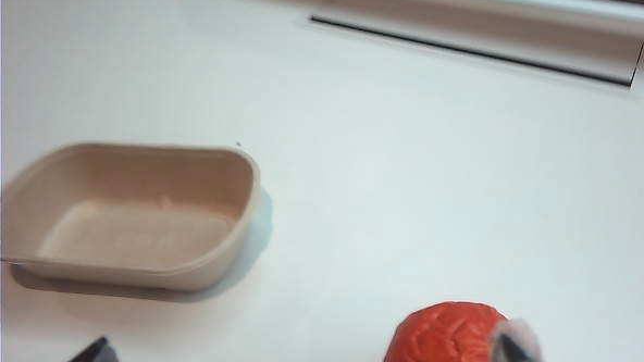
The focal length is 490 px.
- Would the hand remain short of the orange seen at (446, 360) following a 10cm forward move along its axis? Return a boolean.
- False
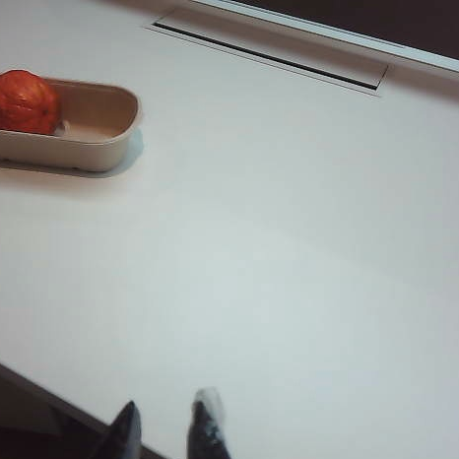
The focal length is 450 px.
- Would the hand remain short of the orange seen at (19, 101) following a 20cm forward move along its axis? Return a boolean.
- True
